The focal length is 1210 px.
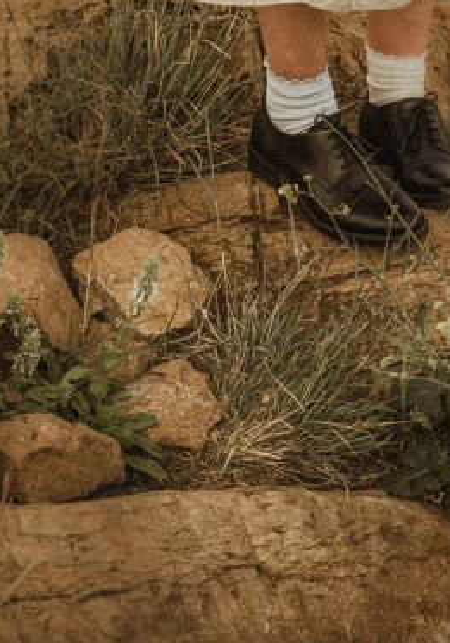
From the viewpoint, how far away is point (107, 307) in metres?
2.31

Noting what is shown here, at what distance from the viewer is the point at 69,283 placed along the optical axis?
93.9 inches

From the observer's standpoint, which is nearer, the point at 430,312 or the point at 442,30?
the point at 430,312

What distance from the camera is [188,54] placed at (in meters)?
2.57

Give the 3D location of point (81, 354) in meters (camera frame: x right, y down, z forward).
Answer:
(-0.25, 0.06, 2.16)

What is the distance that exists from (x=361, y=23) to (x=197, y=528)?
166 centimetres

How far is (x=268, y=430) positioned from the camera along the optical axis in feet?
7.14

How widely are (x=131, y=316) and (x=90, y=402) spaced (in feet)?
0.55

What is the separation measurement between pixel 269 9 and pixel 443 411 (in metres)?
0.80

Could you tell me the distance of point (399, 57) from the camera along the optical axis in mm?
2480

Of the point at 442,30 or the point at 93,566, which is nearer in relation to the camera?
the point at 93,566

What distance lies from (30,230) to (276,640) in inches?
39.5

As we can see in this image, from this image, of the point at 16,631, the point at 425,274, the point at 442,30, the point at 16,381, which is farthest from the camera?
the point at 442,30

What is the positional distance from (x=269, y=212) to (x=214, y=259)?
0.51 ft

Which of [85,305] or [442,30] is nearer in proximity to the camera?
[85,305]

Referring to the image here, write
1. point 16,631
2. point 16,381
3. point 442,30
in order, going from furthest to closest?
point 442,30 > point 16,381 > point 16,631

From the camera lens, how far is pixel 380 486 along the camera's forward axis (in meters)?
2.15

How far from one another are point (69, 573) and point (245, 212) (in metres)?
0.96

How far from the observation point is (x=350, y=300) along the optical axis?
240 cm

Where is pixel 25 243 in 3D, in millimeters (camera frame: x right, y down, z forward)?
(-381, -148, 2309)

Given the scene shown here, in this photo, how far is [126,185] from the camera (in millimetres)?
2576

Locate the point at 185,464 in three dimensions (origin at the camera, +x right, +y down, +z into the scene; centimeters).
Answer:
(-7, 25, 214)

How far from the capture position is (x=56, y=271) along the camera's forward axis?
227 cm
